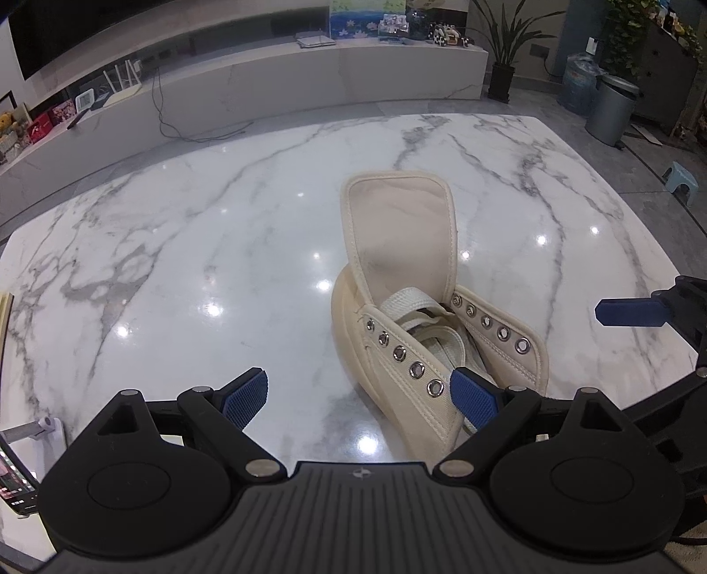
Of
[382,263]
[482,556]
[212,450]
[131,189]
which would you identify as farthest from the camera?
[131,189]

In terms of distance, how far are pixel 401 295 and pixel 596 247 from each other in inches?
12.86

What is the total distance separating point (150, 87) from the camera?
103.6cm

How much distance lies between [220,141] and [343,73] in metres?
0.639

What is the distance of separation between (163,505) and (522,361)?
0.622ft

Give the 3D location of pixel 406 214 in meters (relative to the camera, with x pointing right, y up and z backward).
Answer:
(0.032, 0.055, -0.221)

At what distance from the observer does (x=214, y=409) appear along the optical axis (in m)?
0.087

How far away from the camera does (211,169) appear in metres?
0.428

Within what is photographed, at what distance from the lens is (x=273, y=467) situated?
0.061 metres

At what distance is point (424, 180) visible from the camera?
226mm

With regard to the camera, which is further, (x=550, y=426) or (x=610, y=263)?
(x=610, y=263)

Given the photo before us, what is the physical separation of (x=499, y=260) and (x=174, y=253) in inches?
14.31

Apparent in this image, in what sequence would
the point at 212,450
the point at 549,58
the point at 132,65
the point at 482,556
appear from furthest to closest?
the point at 549,58
the point at 132,65
the point at 212,450
the point at 482,556

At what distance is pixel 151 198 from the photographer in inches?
15.59

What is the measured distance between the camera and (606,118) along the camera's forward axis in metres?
1.280

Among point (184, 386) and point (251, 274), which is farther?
point (251, 274)

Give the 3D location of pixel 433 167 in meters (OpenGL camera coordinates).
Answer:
(0.101, 0.175, -0.423)

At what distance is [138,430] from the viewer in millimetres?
64

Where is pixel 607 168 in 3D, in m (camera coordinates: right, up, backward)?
(1.250, 0.637, -1.221)

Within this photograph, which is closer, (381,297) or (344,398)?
(381,297)

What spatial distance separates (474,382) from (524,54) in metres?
2.363

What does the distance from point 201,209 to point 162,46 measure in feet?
4.918

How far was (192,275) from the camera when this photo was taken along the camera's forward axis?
1.040 ft
